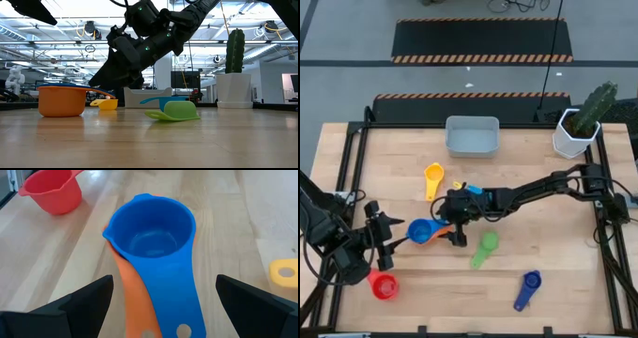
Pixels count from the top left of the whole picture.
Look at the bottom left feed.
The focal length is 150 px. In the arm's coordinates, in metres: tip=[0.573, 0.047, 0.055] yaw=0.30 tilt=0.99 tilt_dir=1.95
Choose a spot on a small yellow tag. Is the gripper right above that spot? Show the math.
Small yellow tag: at (284, 271)
Spot straight below the gripper: (164, 280)
Gap right in the picture ≈ 0.110 m
Gap up in the picture ≈ 0.019 m
Picture right, in the arm's axes = (cos(yaw), sin(yaw)) = (cos(0.30), sin(0.30)) = (0.955, 0.296)
Picture up, in the arm's axes = (-sin(yaw), cos(yaw)) = (-0.296, 0.955)
Move = gap right × picture right + gap up × picture up = 0.110 × (0.955, 0.296) + 0.019 × (-0.296, 0.955) = (0.099, 0.051) m
Target = tip + move = (0.573, 0.047) + (0.099, 0.051) = (0.672, 0.098) m
Distance to move = √(0.099² + 0.051²) = 0.111 m
Lined up (within 0.02 m)? 0.111 ≥ 0.02, so no
